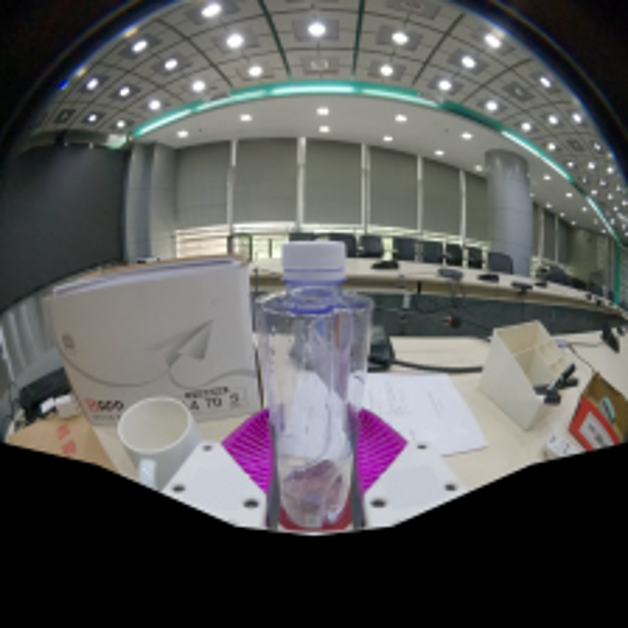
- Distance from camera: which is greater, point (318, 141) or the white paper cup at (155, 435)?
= point (318, 141)
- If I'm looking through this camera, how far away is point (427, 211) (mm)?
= 4902
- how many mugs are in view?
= Just one
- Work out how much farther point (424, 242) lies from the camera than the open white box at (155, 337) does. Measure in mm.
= 4471
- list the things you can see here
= Clear bottle, white mug, white box with a paper plane print, papers, white desk organizer, cables, long desks, black chairs, window blinds, a column and ceiling lights.
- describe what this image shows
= A fisheye wrist-camera view of a clear plastic bottle held close to the camera over a cluttered desk, in a large meeting room with rows of ceiling lights.
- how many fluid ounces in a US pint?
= 16 fluid ounces
